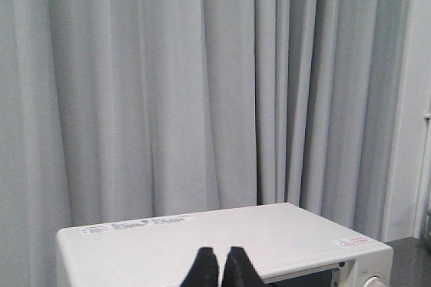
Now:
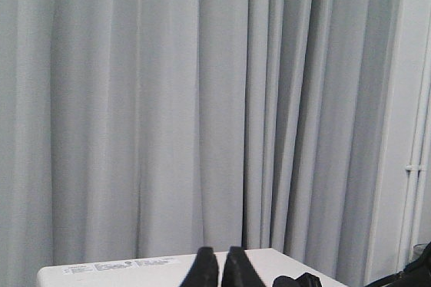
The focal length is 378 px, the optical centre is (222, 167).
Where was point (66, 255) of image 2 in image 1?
[84, 216]
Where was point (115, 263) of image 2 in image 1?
[132, 222]
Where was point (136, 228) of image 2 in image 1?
[150, 188]
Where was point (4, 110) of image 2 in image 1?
[8, 74]
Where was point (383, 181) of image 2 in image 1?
[401, 130]
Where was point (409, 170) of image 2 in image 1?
[428, 118]
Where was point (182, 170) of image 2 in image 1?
[193, 128]
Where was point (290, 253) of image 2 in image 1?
[306, 207]
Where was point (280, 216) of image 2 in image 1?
[294, 171]
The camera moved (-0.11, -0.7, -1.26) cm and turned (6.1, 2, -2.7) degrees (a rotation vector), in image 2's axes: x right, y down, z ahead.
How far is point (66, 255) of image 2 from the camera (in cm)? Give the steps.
Same point in image 1: (84, 216)
Lens distortion: small
Without the rotation = (84, 216) rotated by (-6.1, -2, 2.7) degrees = (63, 251)
Disparity in y = 251 - 255 = -4 px, too small to triangulate
Depth by eye: about 66.2 cm
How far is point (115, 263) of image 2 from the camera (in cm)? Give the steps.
Same point in image 1: (132, 222)
Lens distortion: small
Without the rotation = (132, 222) rotated by (-6.1, -2, 2.7) degrees = (112, 260)
Disparity in x = 112 - 115 = -3 px, too small to triangulate
Depth by eye: about 49.8 cm
